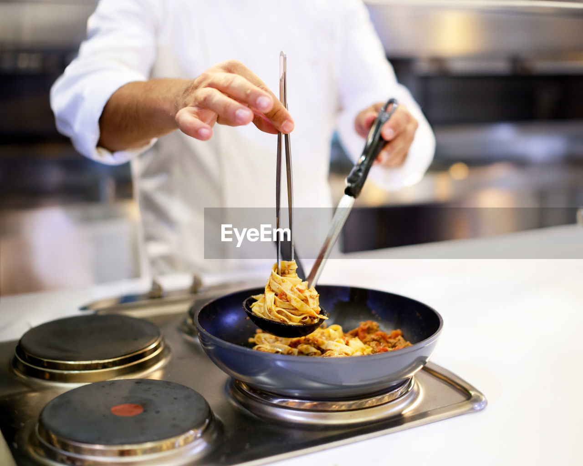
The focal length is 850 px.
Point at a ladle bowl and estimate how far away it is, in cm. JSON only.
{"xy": [281, 326], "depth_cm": 101.0}
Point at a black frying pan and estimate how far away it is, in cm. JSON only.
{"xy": [317, 370], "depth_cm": 90.2}
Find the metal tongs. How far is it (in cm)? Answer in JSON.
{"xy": [287, 172], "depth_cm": 99.2}
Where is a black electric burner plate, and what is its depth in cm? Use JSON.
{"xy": [125, 412], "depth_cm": 90.4}
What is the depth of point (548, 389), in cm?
104.4
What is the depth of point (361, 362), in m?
0.901
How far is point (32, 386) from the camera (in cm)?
103.1
